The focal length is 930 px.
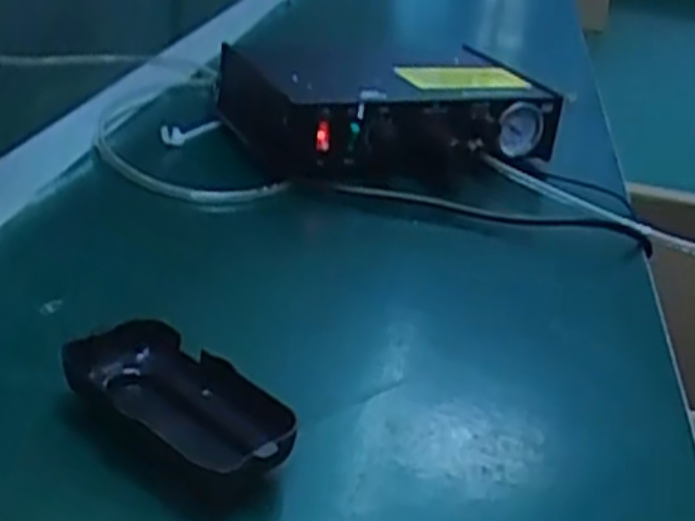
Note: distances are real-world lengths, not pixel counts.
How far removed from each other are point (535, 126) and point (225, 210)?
282 mm

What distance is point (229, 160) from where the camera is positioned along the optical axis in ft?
2.36

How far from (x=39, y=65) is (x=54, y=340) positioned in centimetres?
42.5

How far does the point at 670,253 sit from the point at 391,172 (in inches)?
8.44

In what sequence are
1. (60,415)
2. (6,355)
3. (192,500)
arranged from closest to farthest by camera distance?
1. (192,500)
2. (60,415)
3. (6,355)

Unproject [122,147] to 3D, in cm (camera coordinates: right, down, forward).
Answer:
(-16.1, -8.1, 67.7)

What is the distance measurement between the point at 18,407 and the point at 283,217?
0.28 metres

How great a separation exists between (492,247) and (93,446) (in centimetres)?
34.2

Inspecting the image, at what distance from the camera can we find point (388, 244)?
2.150 ft

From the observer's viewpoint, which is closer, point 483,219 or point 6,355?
point 6,355

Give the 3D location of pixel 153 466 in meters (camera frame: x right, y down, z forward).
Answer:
(-0.079, 0.084, 0.385)

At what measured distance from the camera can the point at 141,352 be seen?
17.15 inches

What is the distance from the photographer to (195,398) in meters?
0.42

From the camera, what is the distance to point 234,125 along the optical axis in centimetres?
76.6

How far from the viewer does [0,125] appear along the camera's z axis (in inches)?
32.25

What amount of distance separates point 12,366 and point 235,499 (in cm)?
13.9

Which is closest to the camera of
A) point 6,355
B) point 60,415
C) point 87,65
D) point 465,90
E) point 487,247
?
point 60,415

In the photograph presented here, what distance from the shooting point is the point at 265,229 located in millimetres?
655

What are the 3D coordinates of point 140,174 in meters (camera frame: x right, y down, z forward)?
(-0.143, -0.059, 0.651)

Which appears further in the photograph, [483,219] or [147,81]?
[147,81]

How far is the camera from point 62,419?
0.41 m

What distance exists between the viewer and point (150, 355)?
0.43m

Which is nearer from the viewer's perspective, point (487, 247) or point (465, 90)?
point (487, 247)
